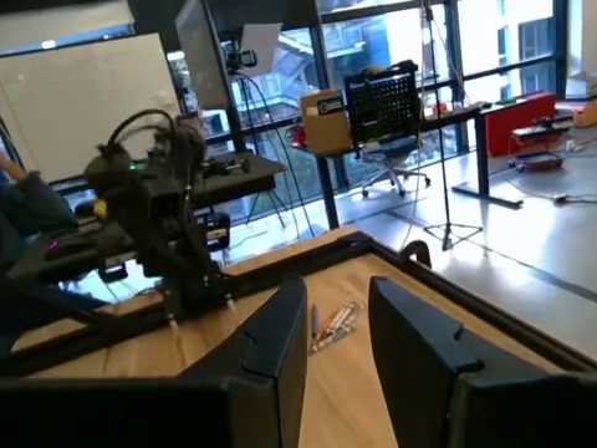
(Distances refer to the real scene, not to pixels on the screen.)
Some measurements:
Point [340, 40] to point [138, 223], how far? A rough figure will do. Reply in plain English.
The vector from point [340, 40] to point [138, 223] has a length of 3.9 m.
Is point [29, 115] farther from the camera than point [340, 40], or is it the other way around? Reply in plain English.
In terms of distance to the camera, between point [29, 115] and point [340, 40] the larger belongs to point [340, 40].
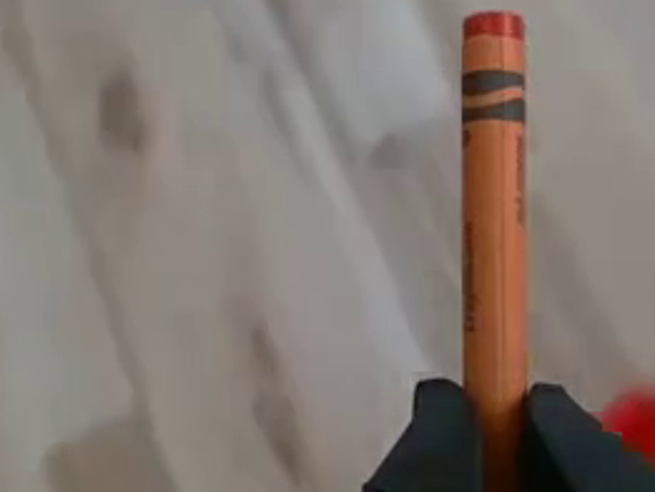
Is point [558, 176] farther from the camera than the orange crayon near [488, 259], or is it the other way around? Reply in plain English.
In terms of distance to the camera, between point [558, 176] and the orange crayon near [488, 259] the larger belongs to point [558, 176].
